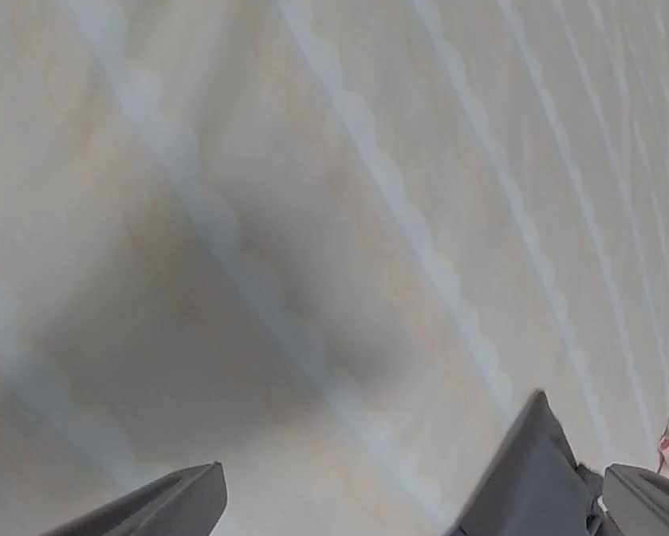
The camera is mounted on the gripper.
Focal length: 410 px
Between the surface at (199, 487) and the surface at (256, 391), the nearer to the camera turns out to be the surface at (199, 487).
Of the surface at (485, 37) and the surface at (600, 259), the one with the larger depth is the surface at (600, 259).
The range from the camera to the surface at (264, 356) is 15.8 cm.
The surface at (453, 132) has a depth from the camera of 20.6 cm.
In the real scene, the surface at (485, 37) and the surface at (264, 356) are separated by 21.6 cm, point to point.
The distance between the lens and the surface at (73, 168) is 12.3 cm.
